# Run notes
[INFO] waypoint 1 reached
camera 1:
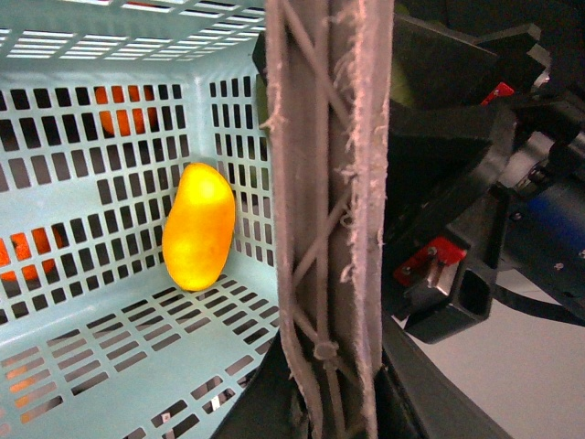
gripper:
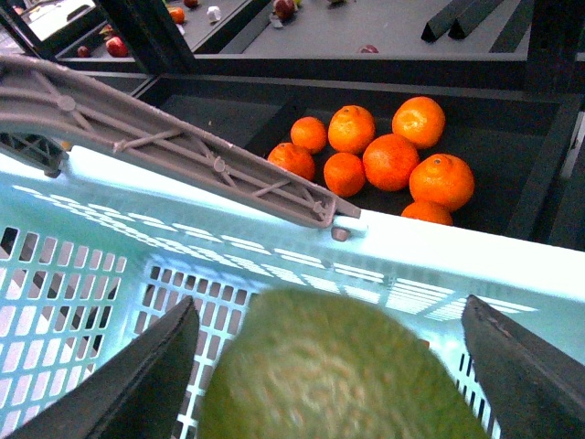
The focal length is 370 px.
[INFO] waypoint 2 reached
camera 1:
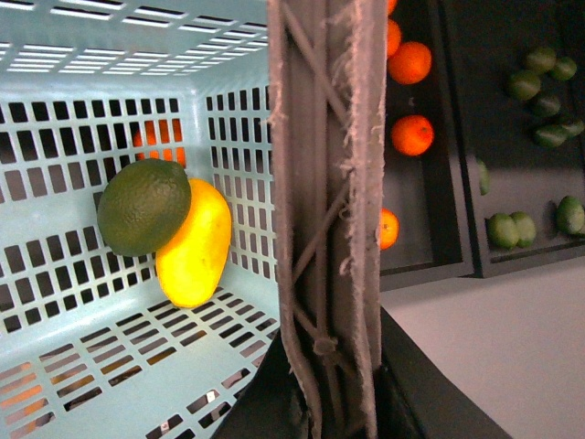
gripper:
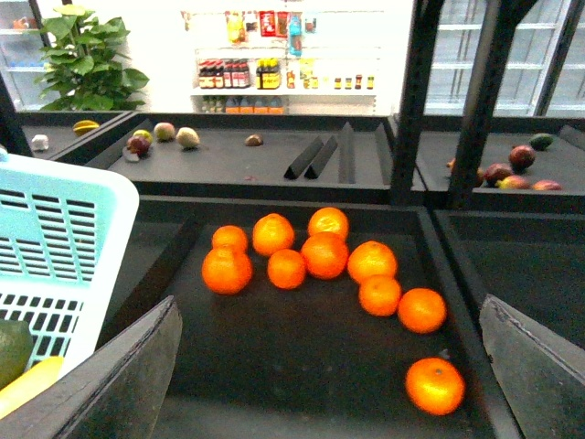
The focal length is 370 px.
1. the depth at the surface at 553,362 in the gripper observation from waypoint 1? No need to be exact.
Approximately 3 in.
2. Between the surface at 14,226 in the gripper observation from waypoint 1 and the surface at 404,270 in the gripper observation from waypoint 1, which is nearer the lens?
the surface at 404,270 in the gripper observation from waypoint 1
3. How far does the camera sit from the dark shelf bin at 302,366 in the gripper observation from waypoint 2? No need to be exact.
I'd say 23 in.
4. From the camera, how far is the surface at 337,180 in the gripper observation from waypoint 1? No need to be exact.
Depth: 25 in.
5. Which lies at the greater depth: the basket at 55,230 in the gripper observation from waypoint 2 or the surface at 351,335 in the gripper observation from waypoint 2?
The surface at 351,335 in the gripper observation from waypoint 2.
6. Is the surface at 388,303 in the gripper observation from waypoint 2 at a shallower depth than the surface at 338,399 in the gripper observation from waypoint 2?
no
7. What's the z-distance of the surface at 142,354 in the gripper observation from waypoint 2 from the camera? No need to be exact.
Close to 3 in.
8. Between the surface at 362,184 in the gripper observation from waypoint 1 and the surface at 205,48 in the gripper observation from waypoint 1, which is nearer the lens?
The surface at 362,184 in the gripper observation from waypoint 1, it seems.
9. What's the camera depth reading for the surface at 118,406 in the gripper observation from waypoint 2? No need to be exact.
Roughly 3 in from the viewpoint.
